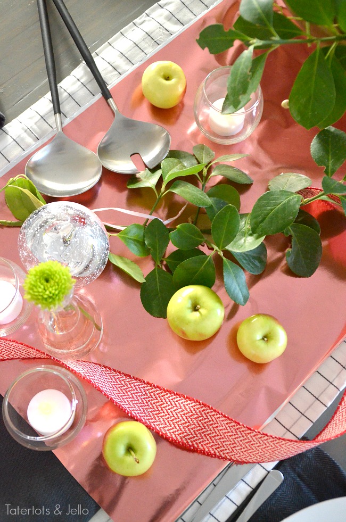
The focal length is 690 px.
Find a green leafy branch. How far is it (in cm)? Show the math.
Location: (228, 223)
Opposite edges: (114, 263), (343, 183)
Span in the image = √((343 - 114)² + (263 - 183)²) = 243 px
True span ≈ 22.5 cm
Depth = focal length × true span / span in the image = 690 × 22.5 / 243 = 63.9 cm
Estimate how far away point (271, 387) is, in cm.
63.6
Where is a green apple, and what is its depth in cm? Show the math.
Location: (195, 312)
Opposite edges: (167, 313), (224, 311)
Span in the image = √((224 - 167)² + (313 - 311)²) = 57 px
True span ≈ 5.1 cm
Depth = focal length × true span / span in the image = 690 × 5.1 / 57 = 61.7 cm
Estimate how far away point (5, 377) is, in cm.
63.3
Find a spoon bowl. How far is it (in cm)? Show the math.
Location: (63, 167)
Opposite edges: (25, 167), (101, 167)
Span in the image = 101 - 25 = 76 px
True span ≈ 7.6 cm
Depth = focal length × true span / span in the image = 690 × 7.6 / 76 = 69.0 cm
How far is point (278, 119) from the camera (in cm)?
70.7
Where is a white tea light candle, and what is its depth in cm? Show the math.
Location: (49, 412)
Opposite edges: (31, 425), (67, 398)
Span in the image = √((67 - 31)² + (425 - 398)²) = 45 px
True span ≈ 4.0 cm
Depth = focal length × true span / span in the image = 690 × 4.0 / 45 = 61.3 cm
